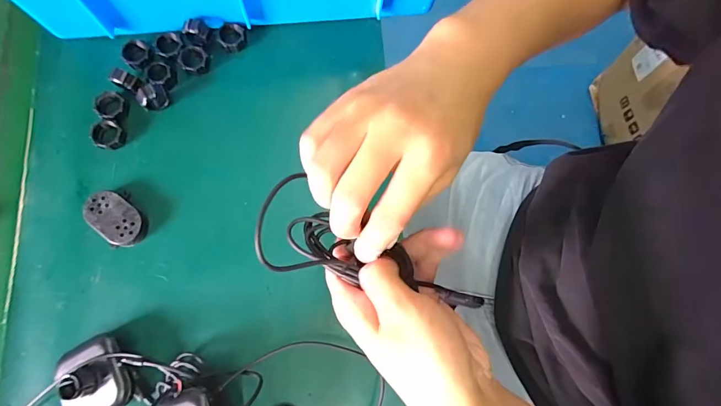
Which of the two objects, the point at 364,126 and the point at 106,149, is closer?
the point at 364,126

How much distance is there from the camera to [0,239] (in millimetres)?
347

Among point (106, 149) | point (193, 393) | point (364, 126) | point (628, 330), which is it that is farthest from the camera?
point (106, 149)

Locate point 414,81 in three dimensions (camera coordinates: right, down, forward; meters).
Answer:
(0.029, -0.066, 0.211)

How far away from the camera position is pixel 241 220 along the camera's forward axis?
34.8 cm

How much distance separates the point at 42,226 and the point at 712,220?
51.9cm

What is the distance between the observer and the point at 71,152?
13.85 inches

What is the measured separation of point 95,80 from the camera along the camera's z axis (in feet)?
1.199

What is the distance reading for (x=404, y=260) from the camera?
0.793 ft

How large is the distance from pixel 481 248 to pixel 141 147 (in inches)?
15.07

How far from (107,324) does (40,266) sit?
0.257 ft

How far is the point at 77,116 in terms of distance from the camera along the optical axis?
359 mm

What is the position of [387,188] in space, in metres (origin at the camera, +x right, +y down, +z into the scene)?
(0.014, -0.007, 0.203)

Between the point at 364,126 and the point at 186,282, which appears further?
the point at 186,282

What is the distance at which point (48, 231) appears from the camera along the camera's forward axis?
337mm

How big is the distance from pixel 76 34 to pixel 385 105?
352 millimetres

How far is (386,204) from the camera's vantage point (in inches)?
8.03

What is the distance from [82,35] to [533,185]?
517 mm

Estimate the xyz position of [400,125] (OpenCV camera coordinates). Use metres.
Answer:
(0.020, -0.038, 0.189)

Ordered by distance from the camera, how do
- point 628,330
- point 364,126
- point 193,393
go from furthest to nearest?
point 628,330, point 193,393, point 364,126

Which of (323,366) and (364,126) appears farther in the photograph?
(323,366)

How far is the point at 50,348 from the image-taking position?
31.2 centimetres

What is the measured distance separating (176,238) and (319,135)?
0.208 meters
